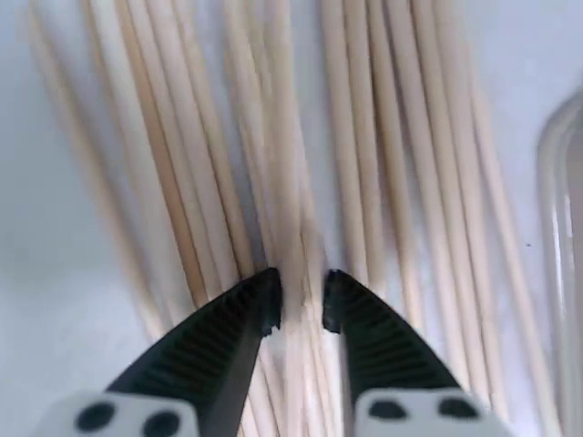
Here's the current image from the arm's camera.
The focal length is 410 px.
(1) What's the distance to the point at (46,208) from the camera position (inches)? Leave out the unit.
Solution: 5
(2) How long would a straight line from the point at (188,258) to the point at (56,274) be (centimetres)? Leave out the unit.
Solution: 4
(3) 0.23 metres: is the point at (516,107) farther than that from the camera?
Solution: no
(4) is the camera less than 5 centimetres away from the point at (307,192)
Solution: no
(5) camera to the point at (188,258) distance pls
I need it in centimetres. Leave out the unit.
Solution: 12
